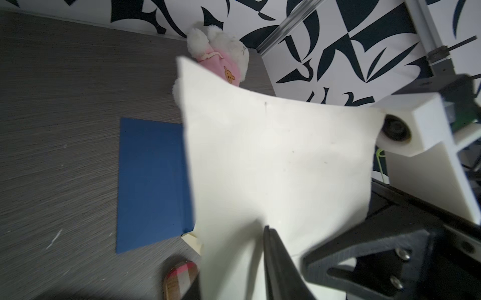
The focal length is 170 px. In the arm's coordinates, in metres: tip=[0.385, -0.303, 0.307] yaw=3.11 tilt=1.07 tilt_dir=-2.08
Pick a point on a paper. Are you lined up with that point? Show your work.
Paper: pixel (279, 156)
Spot straight below the gripper: (245, 239)
Gap right in the image ≈ 0.002 m
Gap up in the image ≈ 0.039 m
Image right, in the arm's axes = (cos(yaw), sin(yaw)) = (cos(3.11), sin(3.11)) = (-1.000, 0.032)
Image up, in the arm's axes = (-sin(yaw), cos(yaw)) = (-0.032, -1.000)
Move = gap right × image right + gap up × image up = 0.002 × (-1.000, 0.032) + 0.039 × (-0.032, -1.000) = (-0.003, -0.039) m
New position = tip + move = (0.385, -0.303) + (-0.003, -0.039) = (0.382, -0.342) m
Length of the move = √((-0.003)² + (-0.039)²) = 0.039 m
Lined up (within 0.02 m)? 0.039 ≥ 0.02, so no
